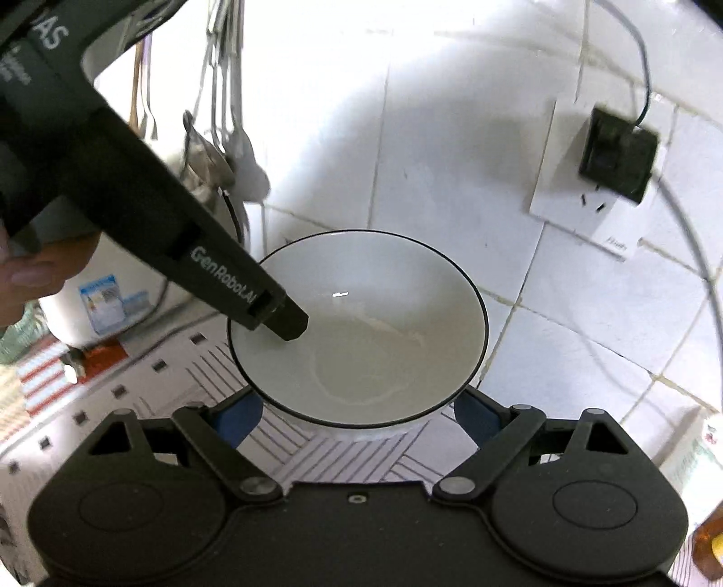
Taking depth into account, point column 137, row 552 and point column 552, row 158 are 27.2 cm apart.
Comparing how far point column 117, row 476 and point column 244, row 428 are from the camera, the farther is point column 244, row 428.
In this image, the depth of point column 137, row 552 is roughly 3.3 cm.
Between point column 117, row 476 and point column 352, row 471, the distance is 24.6 cm.
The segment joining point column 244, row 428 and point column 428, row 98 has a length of 25.9 cm.
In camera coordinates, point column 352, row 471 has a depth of 26.9 cm.
